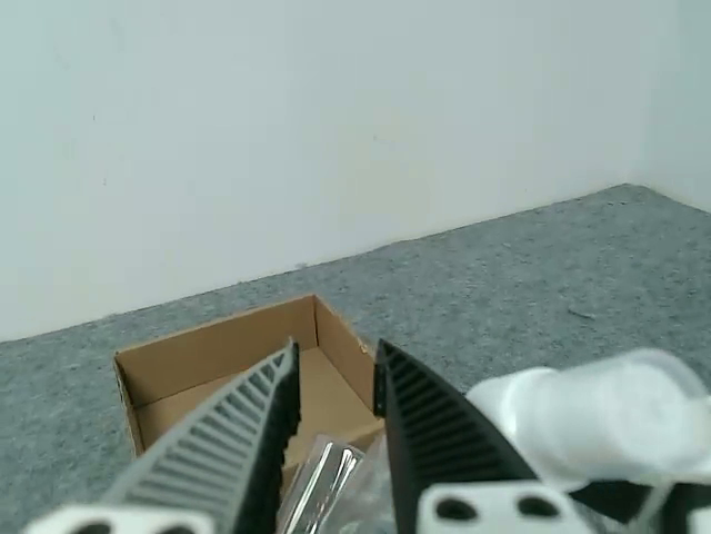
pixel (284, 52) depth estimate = 52.7 centimetres
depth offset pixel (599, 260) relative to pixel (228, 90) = 15.7 centimetres
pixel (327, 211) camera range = 65.2 centimetres
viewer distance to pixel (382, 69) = 58.4 centimetres
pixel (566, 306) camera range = 60.5 centimetres
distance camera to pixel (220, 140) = 54.6 centimetres
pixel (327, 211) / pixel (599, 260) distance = 37.3 centimetres
